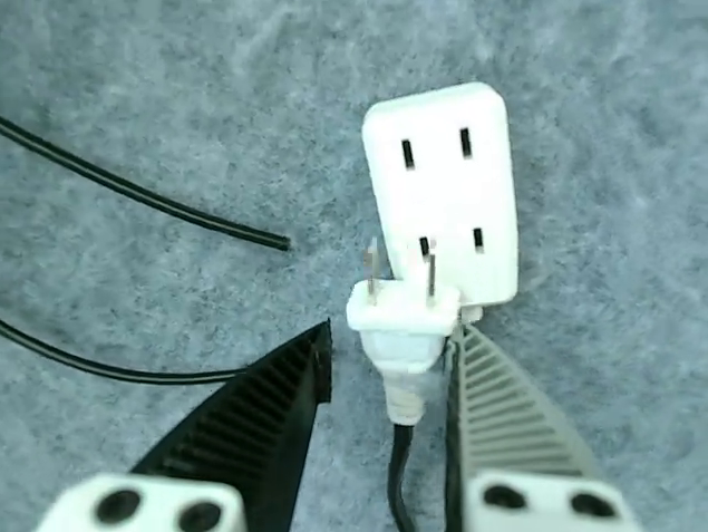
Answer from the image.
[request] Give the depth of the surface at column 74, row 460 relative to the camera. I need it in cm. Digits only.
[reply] 17
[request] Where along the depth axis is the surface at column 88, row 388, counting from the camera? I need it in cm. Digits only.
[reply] 16
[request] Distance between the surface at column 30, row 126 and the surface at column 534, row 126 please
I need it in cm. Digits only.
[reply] 12
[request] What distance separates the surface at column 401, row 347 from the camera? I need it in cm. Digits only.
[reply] 12
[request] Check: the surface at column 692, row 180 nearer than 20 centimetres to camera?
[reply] yes
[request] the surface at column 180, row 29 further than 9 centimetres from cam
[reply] yes
